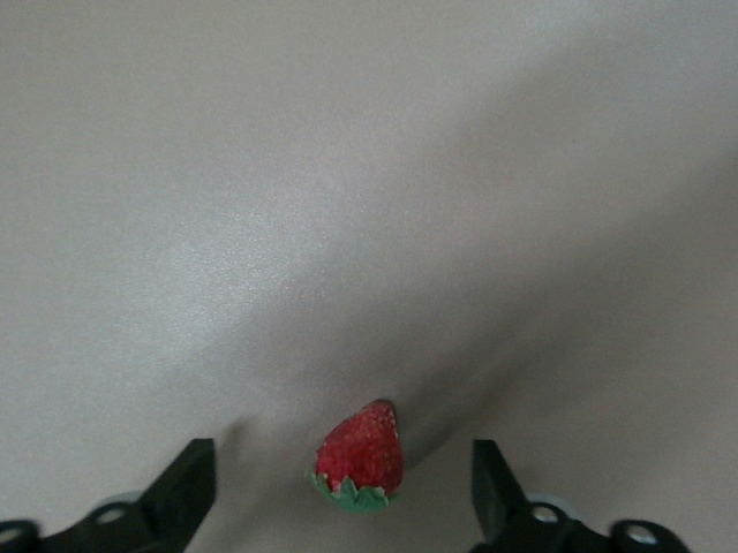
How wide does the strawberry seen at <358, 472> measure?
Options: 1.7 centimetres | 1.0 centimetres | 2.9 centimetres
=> 2.9 centimetres
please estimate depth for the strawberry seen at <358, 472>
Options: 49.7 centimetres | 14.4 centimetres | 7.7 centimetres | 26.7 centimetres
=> 14.4 centimetres
